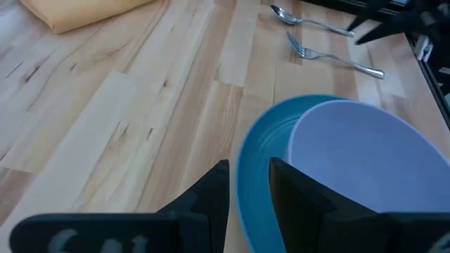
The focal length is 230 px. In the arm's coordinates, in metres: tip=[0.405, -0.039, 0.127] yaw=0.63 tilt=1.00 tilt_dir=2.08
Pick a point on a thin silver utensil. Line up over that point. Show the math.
Thin silver utensil: pixel (288, 18)
Spot straight below the gripper: (213, 231)
Error right in the picture ≈ 0.127 m
Error up in the picture ≈ 0.375 m
Picture right, in the arm's axes = (cos(yaw), sin(yaw)) = (cos(0.63), sin(0.63)) = (0.808, 0.589)
Picture up, in the arm's axes = (-sin(yaw), cos(yaw)) = (-0.589, 0.808)
Move = error right · picture right + error up · picture up = 0.127 · (0.808, 0.589) + 0.375 · (-0.589, 0.808) = (-0.118, 0.378) m
Target = tip + move = (0.405, -0.039) + (-0.118, 0.378) = (0.287, 0.339) m
Distance to move = √((-0.118)² + 0.378²) = 0.396 m
Already lined up (within 0.02 m)? 0.396 ≥ 0.02, so no
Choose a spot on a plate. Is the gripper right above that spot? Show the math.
Plate: pixel (264, 144)
Spot straight below the gripper: (213, 231)
Error right in the picture ≈ 0.053 m
Error up in the picture ≈ 0.089 m
Picture right, in the arm's axes = (cos(yaw), sin(yaw)) = (cos(0.63), sin(0.63)) = (0.808, 0.589)
Picture up, in the arm's axes = (-sin(yaw), cos(yaw)) = (-0.589, 0.808)
Move = error right · picture right + error up · picture up = 0.053 · (0.808, 0.589) + 0.089 · (-0.589, 0.808) = (-0.010, 0.103) m
Target = tip + move = (0.405, -0.039) + (-0.010, 0.103) = (0.395, 0.064) m
Distance to move = √((-0.010)² + 0.103²) = 0.103 m
Lined up (within 0.02 m)? 0.103 ≥ 0.02, so no
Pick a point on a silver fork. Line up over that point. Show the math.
Silver fork: pixel (306, 53)
Spot straight below the gripper: (213, 231)
Error right in the picture ≈ 0.149 m
Error up in the picture ≈ 0.286 m
Picture right, in the arm's axes = (cos(yaw), sin(yaw)) = (cos(0.63), sin(0.63)) = (0.808, 0.589)
Picture up, in the arm's axes = (-sin(yaw), cos(yaw)) = (-0.589, 0.808)
Move = error right · picture right + error up · picture up = 0.149 · (0.808, 0.589) + 0.286 · (-0.589, 0.808) = (-0.048, 0.319) m
Target = tip + move = (0.405, -0.039) + (-0.048, 0.319) = (0.357, 0.280) m
Distance to move = √((-0.048)² + 0.319²) = 0.323 m
Already lined up (within 0.02 m)? 0.323 ≥ 0.02, so no
